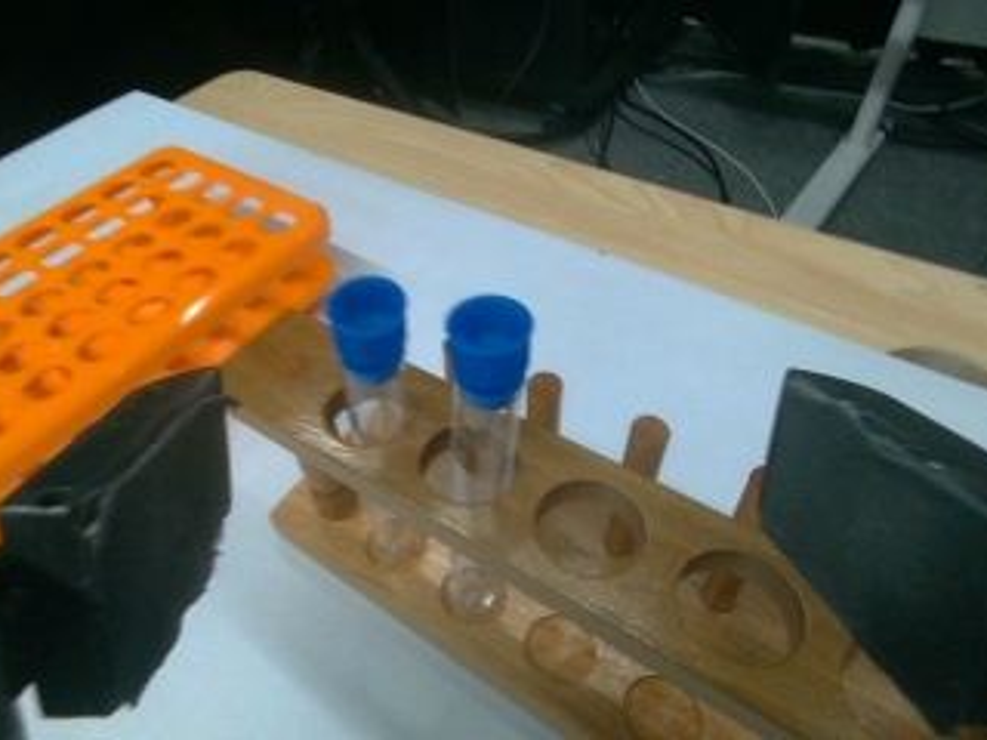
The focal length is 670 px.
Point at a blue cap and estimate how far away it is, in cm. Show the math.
Pixel: (488, 322)
Edge pixels: (490, 297), (490, 408)
Size in the image = 408 − 297 = 111 px
Actual size ≈ 2.2 cm
Distance = focal length × actual size ÷ size in the image = 670 × 2.2 ÷ 111 = 13.3 cm
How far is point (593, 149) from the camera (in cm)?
159.8
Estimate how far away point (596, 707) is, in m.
0.18
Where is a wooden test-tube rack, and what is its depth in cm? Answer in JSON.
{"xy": [661, 636], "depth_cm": 12.3}
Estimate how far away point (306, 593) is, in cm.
22.5
